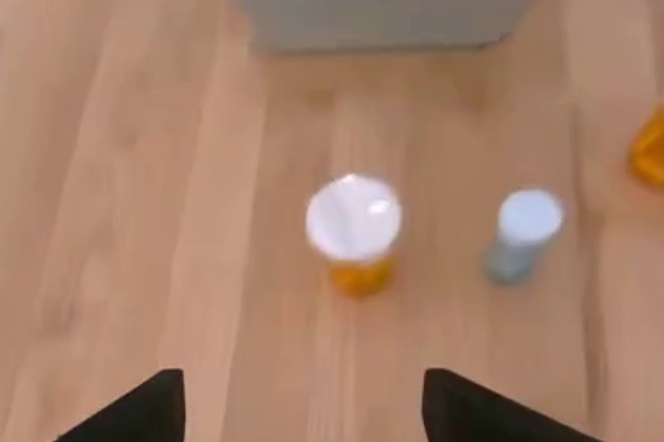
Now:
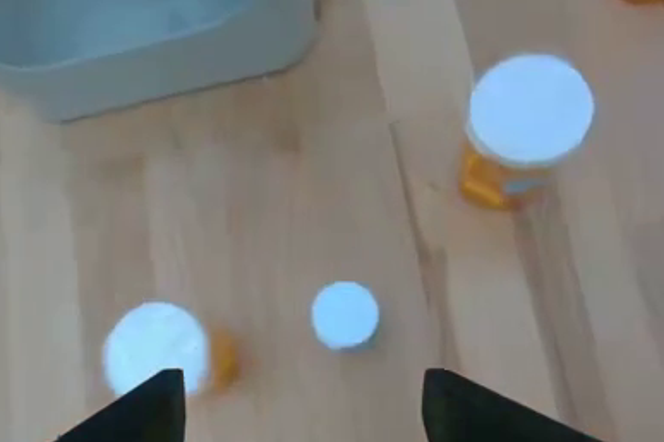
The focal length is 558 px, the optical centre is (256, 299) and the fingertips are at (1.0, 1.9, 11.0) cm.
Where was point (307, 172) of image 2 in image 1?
[487, 129]
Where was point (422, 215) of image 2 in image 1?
[587, 181]
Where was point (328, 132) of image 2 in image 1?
[512, 102]
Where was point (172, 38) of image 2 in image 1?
out of view
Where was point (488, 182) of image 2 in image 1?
[660, 156]
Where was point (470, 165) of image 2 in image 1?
[651, 138]
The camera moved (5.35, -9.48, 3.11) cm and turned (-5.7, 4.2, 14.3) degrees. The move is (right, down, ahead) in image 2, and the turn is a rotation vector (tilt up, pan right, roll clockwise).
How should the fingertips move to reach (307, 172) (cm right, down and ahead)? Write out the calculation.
In image 1: (487, 129)
Lens distortion: small
Without the rotation = (487, 129) rotated by (5.7, -4.2, -14.3) degrees = (393, 23)
Disparity in y = 23 − 172 = -149 px
Pixels from centre = 23 − 299 = -276 px
Depth = (focal length × move down − pixels from centre × move ahead) / disparity = (558 × (-9.48) − (-276) × 3.11) / (-149) = (-5289.84 − (-858.36)) / (-149) = -4431.48 / (-149) = 29.7 cm
Right of the camera = (x − centre x) × depth / focal length = (307 − 256) × 29.7 / 558 = 2.7 cm
Down from the camera = (y − centre y) × depth / focal length = (172 − 299) × 29.7 / 558 = -6.8 cm
From the fingertips = (right, down, depth) − fingertips = (2.7, -6.8, 29.7) − (1.0, 1.9, 11.0) = (1.7, -8.7, 18.7) cm
Between the fingers? no
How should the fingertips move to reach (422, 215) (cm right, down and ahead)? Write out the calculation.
In image 1: (587, 181)
Lens distortion: small
Without the rotation = (587, 181) rotated by (5.7, -4.2, -14.3) degrees = (499, 54)
Disparity in y = 54 − 215 = -161 px
Pixels from centre = 54 − 299 = -245 px
Depth = (focal length × move down − pixels from centre × move ahead) / disparity = (558 × (-9.48) − (-245) × 3.11) / (-161) = (-5289.84 − (-761.95)) / (-161) = -4527.89 / (-161) = 28.1 cm
Right of the camera = (x − centre x) × depth / focal length = (422 − 256) × 28.1 / 558 = 8.4 cm
Down from the camera = (y − centre y) × depth / focal length = (215 − 299) × 28.1 / 558 = -4.2 cm
From the fingertips = (right, down, depth) − fingertips = (8.4, -4.2, 28.1) − (1.0, 1.9, 11.0) = (7.4, -6.1, 17.1) cm
Between the fingers? no
